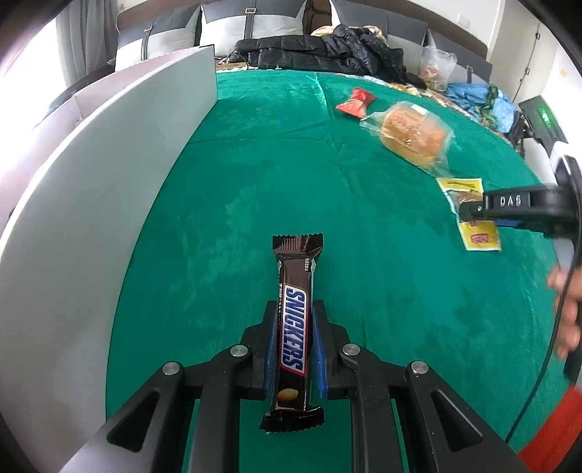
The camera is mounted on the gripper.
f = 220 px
Tell me how far into the scene the green cloth located at (255, 189) sits, measured from the camera. I need it in inches.
Answer: Approx. 7.3 inches
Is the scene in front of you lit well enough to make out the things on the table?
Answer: Yes, the scene is brightly lit and the things on the table are easy to make out.
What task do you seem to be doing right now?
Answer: I seem to be picking up a wrapped snack bar from the table.
how far away is the spot at pixel (312, 78) from the green cloth located at (255, 189)
I need it in inches.
Answer: Approx. 14.5 inches
Tell me how far into the scene the red wrapped candy located at (355, 103) sits, measured from the camera. I need it in inches.
Answer: Approx. 10.5 inches
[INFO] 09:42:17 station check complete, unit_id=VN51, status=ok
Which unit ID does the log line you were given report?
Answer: The log line reports unit ID VN51.
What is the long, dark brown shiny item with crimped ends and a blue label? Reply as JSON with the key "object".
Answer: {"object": "wrapped snack bar"}
